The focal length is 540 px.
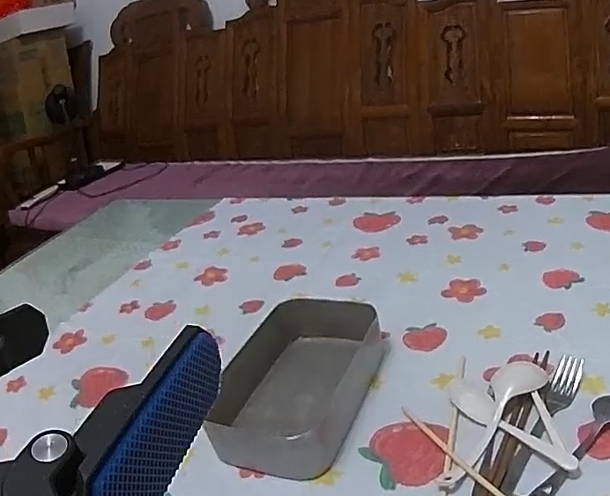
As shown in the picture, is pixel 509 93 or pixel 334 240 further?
pixel 509 93

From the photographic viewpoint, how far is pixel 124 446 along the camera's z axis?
0.087 metres

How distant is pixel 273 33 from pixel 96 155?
3.286 feet

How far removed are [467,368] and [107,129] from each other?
80.11 inches

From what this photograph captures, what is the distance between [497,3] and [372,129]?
540 millimetres

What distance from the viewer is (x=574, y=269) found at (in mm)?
644

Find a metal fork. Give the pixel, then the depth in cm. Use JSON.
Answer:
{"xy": [558, 382], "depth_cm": 47.1}

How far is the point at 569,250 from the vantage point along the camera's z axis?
692mm

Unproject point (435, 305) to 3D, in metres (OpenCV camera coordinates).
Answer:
(0.158, 0.071, 0.650)

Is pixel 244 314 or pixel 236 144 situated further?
pixel 236 144

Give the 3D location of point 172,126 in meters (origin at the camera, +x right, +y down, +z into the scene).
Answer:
(-0.522, -0.446, 2.013)

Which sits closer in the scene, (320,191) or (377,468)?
(377,468)

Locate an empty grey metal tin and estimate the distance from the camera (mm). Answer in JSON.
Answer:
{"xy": [298, 387], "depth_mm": 561}

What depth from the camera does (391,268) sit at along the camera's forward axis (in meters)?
0.755

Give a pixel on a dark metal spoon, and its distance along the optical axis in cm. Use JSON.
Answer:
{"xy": [606, 422], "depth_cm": 40.0}

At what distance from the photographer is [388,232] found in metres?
0.865

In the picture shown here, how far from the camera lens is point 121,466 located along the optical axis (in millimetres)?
84

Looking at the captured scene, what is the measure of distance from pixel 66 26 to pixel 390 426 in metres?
2.435

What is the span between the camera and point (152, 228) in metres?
1.090

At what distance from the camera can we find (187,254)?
0.935 m
